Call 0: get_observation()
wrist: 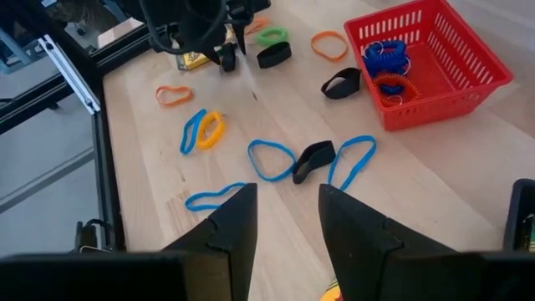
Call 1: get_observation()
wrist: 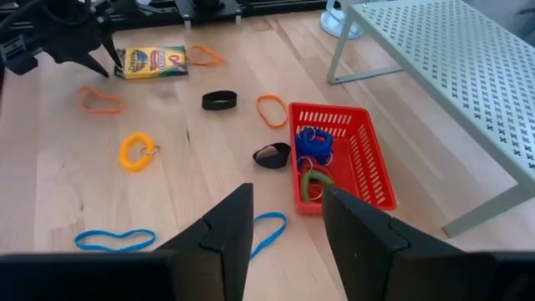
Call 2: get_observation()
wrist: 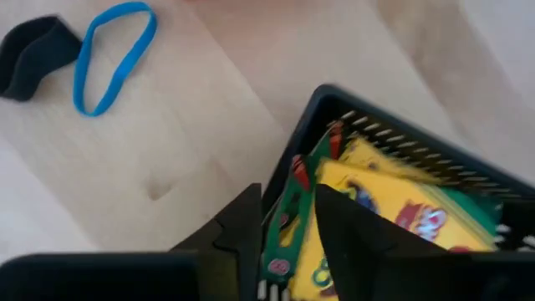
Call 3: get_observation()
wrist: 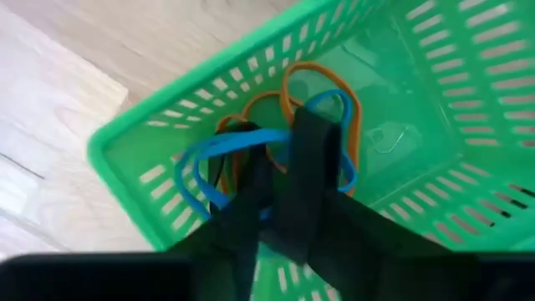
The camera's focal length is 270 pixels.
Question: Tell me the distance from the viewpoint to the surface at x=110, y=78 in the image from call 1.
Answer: Around 0.43 m.

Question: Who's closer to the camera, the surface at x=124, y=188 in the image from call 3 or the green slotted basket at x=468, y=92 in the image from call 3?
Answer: The surface at x=124, y=188 in the image from call 3.

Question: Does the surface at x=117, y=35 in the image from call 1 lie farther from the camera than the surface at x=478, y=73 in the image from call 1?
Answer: Yes.

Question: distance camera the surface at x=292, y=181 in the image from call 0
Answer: Around 0.30 m.

